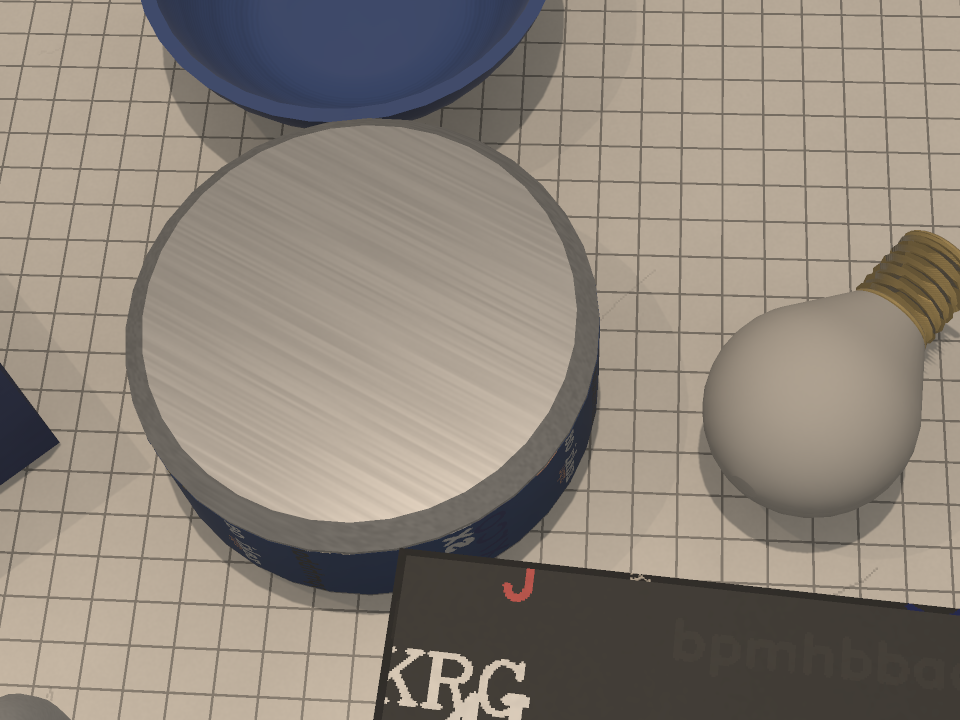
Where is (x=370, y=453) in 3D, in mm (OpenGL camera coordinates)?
(-19, -16, -280)

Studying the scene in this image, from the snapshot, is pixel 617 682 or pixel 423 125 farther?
pixel 423 125

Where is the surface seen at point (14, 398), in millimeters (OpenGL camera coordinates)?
(-84, -7, -298)

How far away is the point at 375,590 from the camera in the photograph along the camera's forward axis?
0.299 meters

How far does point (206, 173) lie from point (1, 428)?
73 mm

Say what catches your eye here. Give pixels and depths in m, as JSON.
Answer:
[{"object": "can", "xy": [366, 351], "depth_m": 0.288}]

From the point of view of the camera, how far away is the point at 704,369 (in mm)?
321

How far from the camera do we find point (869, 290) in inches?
11.72

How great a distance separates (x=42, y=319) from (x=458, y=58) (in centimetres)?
10.1

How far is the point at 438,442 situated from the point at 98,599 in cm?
7.7

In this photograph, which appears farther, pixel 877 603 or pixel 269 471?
pixel 269 471

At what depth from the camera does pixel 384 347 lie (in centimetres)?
28.8

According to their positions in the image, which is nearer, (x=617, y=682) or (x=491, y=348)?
(x=617, y=682)

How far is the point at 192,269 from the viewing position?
296mm

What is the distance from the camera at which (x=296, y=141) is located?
30.6 cm

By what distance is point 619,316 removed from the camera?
0.326 meters

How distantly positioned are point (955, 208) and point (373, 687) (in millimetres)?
149

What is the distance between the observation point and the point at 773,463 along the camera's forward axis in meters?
0.281
